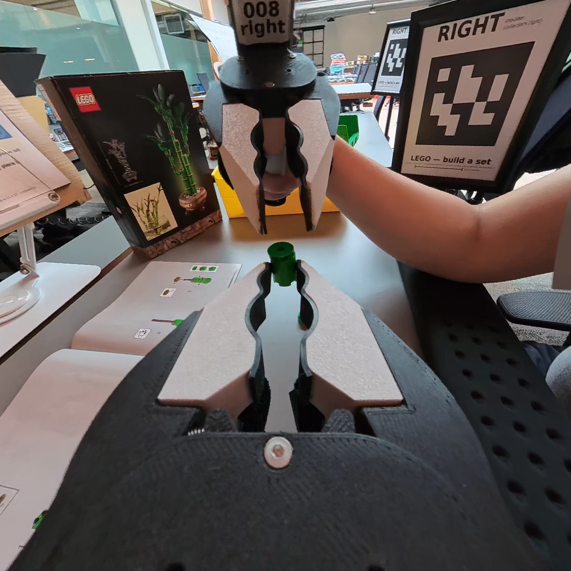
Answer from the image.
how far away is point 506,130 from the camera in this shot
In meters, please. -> Somewhere near 0.461 meters.
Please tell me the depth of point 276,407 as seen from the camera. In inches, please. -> Depth: 9.3 inches.
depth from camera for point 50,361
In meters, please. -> Estimated at 0.276 meters.
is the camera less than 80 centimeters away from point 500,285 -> no
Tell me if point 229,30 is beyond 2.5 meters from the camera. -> no
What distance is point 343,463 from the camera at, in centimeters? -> Looks like 4.8 centimeters.
